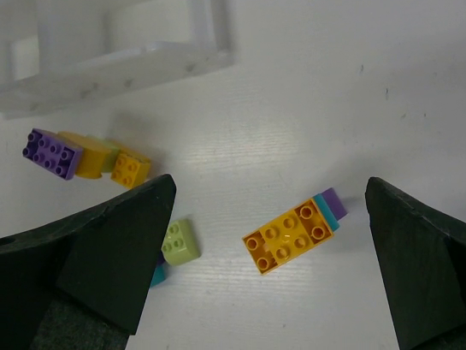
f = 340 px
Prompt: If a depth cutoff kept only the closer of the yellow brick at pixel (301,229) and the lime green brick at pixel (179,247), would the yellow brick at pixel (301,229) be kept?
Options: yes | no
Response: yes

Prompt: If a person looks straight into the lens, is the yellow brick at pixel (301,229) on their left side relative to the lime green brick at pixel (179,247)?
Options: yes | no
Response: yes

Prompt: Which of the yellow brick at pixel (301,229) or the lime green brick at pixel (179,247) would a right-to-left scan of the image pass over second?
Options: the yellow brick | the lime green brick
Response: the lime green brick

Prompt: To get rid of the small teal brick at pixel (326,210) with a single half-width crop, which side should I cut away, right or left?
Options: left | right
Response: right

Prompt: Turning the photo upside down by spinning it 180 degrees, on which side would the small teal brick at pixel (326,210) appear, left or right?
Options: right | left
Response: left

